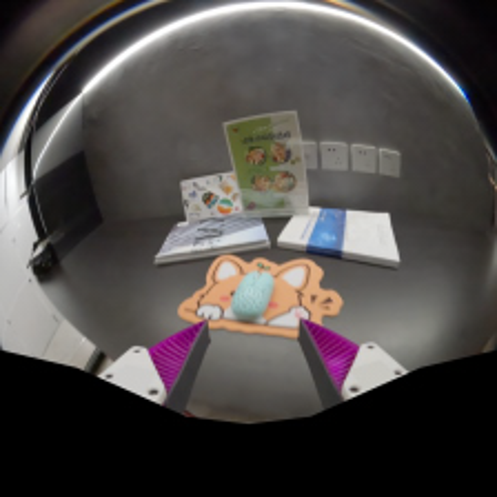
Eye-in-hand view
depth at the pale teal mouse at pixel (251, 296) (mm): 298
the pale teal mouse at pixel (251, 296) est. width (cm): 5.4
